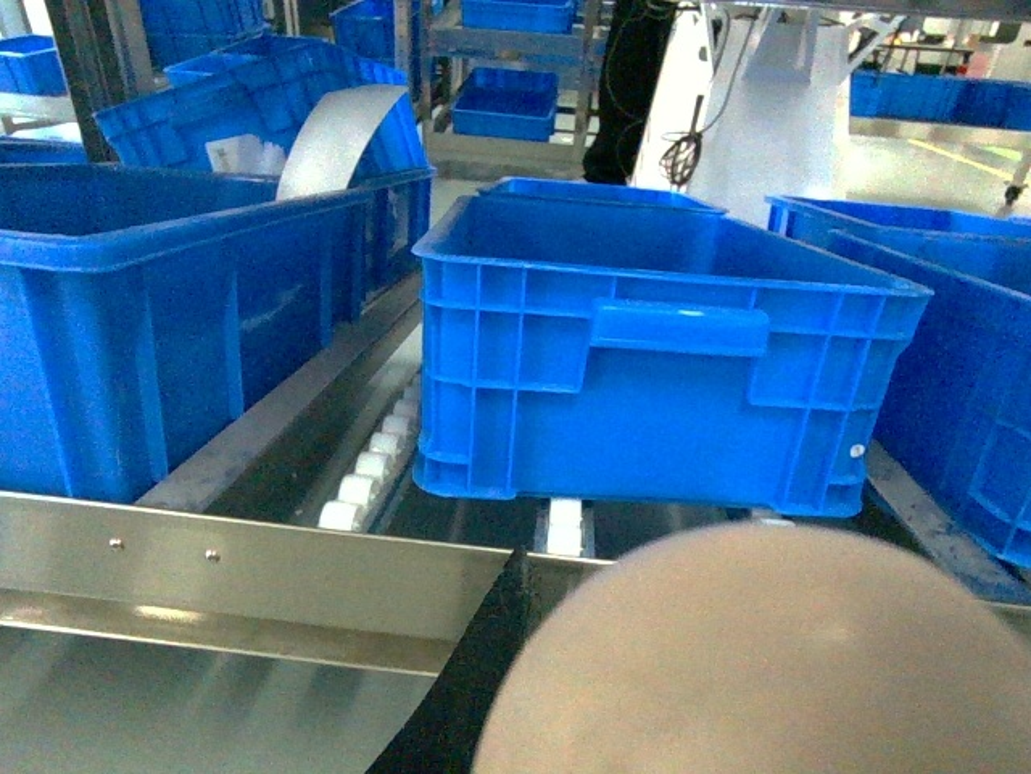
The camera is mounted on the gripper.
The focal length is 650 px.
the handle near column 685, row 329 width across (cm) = 2.8
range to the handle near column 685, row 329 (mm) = 383
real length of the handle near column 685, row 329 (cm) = 10.3
